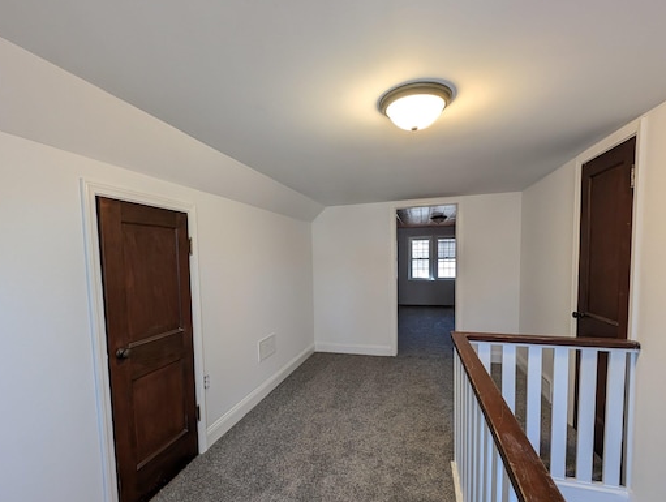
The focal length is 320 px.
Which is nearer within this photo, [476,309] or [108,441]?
[108,441]

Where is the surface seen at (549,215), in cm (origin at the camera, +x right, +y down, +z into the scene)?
(209, -32, 313)

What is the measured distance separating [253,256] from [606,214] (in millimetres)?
2863

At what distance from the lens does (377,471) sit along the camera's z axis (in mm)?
2062

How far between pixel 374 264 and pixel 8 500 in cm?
389

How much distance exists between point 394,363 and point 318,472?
2298mm

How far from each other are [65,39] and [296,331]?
354cm

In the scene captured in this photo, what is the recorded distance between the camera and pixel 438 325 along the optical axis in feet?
21.1

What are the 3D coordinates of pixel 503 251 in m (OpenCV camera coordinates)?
(2.16, 0.02, 4.07)

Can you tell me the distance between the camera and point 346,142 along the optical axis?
2.20 meters

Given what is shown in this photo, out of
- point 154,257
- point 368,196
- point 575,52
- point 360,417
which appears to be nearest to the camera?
point 575,52

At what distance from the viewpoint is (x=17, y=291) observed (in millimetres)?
1366

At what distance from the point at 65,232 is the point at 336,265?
343 cm

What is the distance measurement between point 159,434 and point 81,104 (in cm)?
190

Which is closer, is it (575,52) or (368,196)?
(575,52)

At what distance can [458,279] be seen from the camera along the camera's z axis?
4207 millimetres

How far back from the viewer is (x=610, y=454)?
1.75m

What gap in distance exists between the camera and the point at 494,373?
371 centimetres

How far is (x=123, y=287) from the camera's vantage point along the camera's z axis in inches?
72.0

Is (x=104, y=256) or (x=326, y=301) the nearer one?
(x=104, y=256)

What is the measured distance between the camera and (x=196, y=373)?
237 cm

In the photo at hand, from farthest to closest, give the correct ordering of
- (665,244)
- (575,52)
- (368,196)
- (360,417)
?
(368,196), (360,417), (665,244), (575,52)

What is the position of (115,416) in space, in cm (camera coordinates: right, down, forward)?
(-121, 93, 173)
